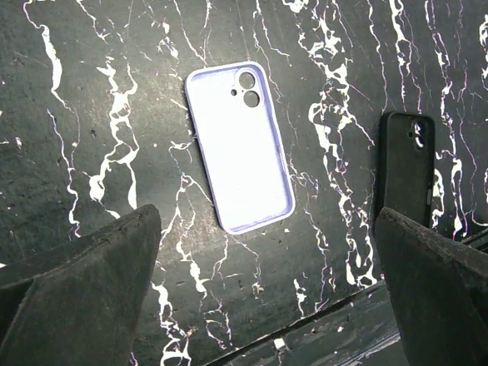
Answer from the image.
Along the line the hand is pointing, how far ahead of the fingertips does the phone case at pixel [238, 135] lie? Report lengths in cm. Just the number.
15.7
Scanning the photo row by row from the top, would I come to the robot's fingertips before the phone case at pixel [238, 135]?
no
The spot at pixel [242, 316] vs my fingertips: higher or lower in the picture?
lower
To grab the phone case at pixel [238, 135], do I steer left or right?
left
